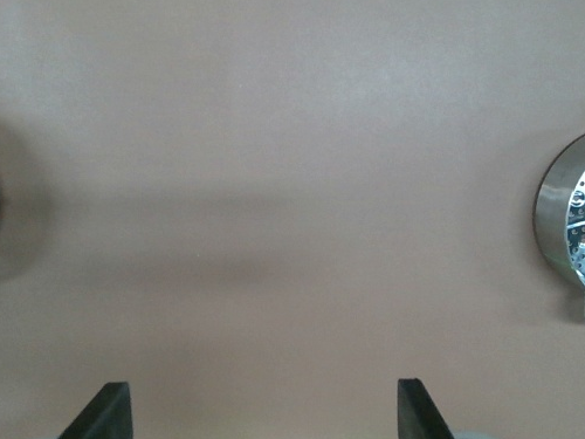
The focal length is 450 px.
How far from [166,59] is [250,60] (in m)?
0.11

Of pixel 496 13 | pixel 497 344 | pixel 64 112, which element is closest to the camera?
pixel 496 13

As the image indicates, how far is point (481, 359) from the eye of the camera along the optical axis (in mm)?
665

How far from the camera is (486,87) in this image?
588 mm

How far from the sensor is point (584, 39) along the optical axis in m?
0.57

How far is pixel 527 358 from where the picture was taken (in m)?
0.66

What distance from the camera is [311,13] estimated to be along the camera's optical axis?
22.75 inches

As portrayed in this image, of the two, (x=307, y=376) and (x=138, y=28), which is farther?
(x=307, y=376)

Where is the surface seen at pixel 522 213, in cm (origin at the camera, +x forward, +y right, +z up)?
(62.0, 31.8, 0.8)

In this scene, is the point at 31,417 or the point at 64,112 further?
the point at 31,417

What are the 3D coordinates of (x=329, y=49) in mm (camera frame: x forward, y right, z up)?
(586, 48, 220)

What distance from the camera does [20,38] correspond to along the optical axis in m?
0.60

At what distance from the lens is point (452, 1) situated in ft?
1.87

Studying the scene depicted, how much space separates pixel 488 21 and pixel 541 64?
0.09 m

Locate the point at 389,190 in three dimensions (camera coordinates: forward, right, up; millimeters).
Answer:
(620, 132, 40)

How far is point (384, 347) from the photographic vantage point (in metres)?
0.67

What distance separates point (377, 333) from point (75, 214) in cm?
46.6

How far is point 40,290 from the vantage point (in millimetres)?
667

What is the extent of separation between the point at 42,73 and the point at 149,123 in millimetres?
155

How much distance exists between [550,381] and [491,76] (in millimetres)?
454

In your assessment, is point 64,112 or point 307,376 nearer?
point 64,112

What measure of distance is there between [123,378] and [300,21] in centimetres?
57.7

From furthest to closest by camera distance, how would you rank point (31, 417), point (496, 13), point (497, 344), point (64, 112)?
point (31, 417), point (497, 344), point (64, 112), point (496, 13)
